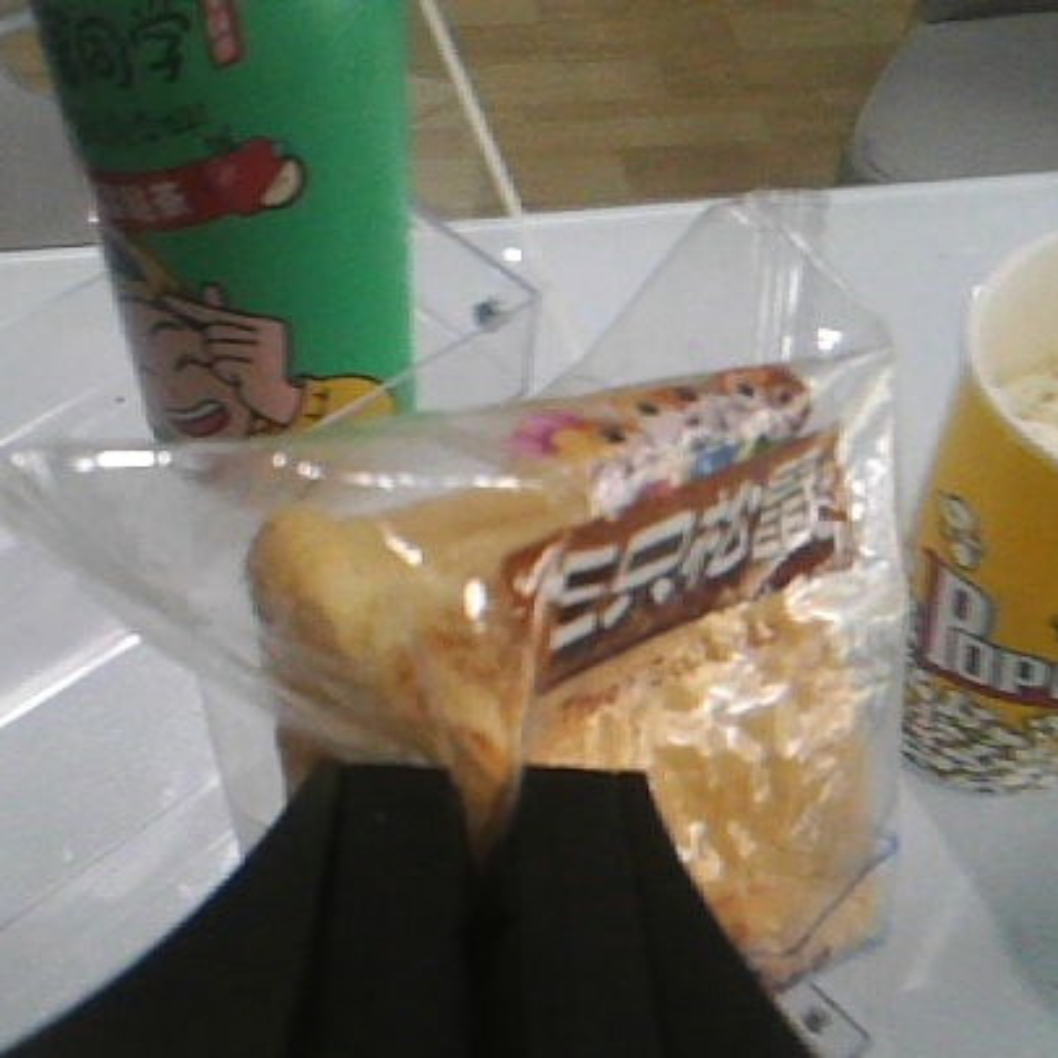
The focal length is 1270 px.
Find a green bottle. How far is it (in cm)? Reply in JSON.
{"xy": [238, 128], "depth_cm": 21.6}
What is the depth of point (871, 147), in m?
1.208
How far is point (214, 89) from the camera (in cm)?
21.0
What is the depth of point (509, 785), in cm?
11.4
